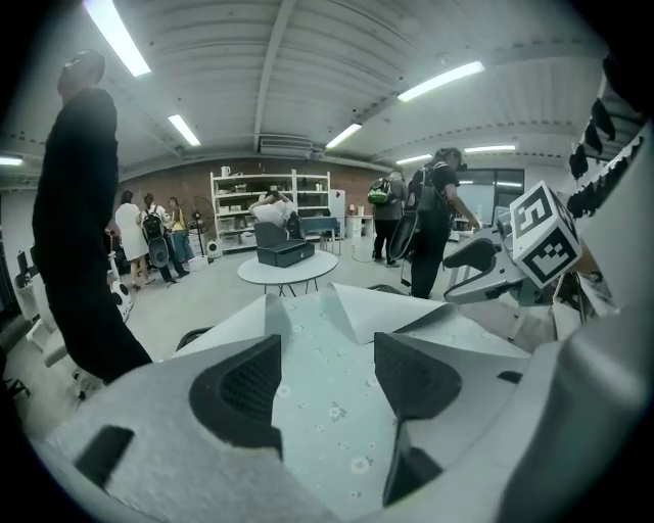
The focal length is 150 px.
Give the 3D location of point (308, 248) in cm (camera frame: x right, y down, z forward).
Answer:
(-9.7, -5.9, 79.5)

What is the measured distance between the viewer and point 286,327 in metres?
0.334

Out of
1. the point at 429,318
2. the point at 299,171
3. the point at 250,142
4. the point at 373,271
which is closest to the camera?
the point at 429,318

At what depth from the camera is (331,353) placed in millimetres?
262

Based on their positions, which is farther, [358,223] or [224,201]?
[358,223]

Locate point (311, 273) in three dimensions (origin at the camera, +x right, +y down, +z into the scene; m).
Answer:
(-0.062, 0.053, 0.610)

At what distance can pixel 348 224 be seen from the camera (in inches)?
197.76

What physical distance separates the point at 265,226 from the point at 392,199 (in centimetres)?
179.4

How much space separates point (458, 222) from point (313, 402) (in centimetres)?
644.3

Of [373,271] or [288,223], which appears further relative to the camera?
[373,271]

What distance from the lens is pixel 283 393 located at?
18.6 centimetres

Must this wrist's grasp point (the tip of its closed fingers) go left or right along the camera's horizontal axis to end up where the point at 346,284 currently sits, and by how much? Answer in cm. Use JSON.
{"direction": "right", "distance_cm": 26.0}

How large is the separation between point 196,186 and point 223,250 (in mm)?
1889

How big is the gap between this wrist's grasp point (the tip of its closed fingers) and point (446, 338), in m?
0.301

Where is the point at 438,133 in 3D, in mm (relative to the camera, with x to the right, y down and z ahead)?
(2631, -2983, 2515)

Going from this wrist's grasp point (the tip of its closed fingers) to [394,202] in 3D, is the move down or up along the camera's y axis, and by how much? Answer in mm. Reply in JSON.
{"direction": "up", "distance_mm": 911}

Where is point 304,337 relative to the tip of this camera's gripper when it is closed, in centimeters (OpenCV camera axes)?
(-5.6, 11.1, 19.4)

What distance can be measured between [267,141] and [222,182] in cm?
147.6

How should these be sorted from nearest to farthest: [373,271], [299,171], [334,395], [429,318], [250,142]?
[334,395], [429,318], [373,271], [250,142], [299,171]

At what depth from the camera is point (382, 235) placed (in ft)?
8.305

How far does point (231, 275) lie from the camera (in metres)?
2.297

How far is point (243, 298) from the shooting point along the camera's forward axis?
5.458 ft

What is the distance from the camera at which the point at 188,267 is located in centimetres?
251.1

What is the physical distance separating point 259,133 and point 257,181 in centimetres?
122.5

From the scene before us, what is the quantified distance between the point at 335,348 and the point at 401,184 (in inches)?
98.04

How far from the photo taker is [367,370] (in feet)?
0.733

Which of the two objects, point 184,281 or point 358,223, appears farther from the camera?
point 358,223
